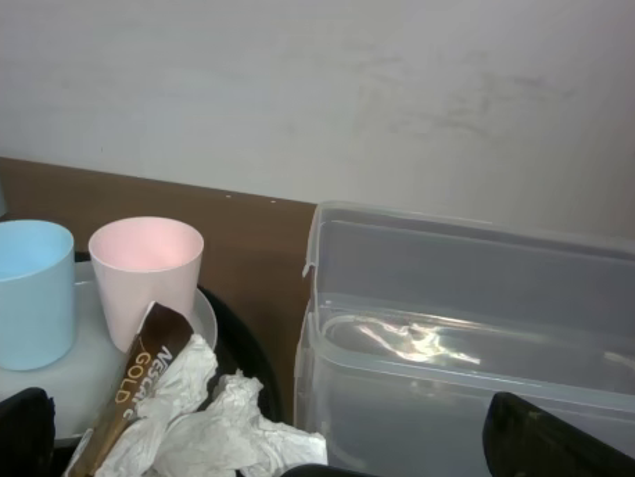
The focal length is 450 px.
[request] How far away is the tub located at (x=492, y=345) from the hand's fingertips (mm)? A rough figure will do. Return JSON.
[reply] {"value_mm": 356}
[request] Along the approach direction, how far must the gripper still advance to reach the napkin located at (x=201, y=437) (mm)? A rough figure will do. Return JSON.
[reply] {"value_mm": 94}
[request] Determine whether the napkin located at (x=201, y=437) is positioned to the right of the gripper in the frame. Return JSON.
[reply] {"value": false}
